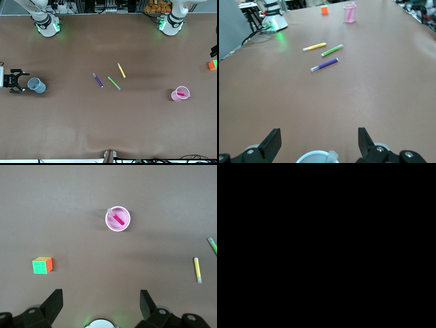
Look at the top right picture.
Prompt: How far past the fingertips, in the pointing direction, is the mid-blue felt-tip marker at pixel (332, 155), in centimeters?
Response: 4.4 cm

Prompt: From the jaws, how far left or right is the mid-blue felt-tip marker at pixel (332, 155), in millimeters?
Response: right by 18 mm

